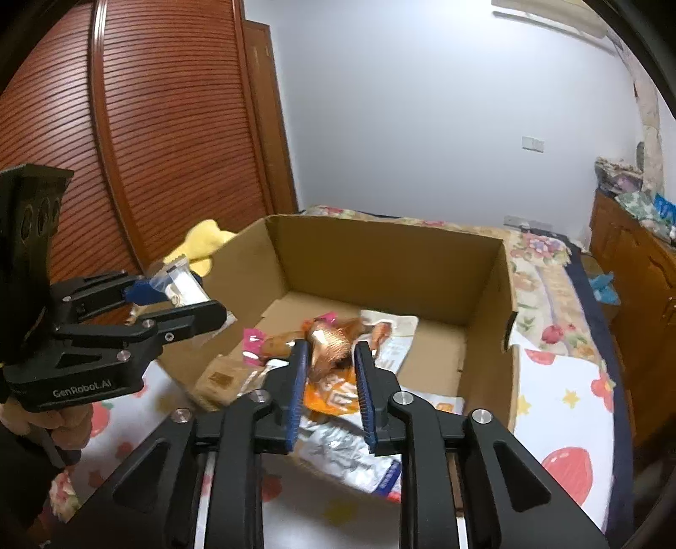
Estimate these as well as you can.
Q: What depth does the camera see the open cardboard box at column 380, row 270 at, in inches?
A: 12.2 inches
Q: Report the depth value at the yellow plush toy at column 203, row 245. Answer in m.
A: 0.665 metres
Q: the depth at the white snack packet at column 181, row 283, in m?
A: 0.155 metres
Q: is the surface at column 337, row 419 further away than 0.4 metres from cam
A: Nope
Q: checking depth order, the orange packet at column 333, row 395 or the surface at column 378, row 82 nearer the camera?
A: The orange packet at column 333, row 395
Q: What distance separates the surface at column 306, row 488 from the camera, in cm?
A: 17.1 centimetres
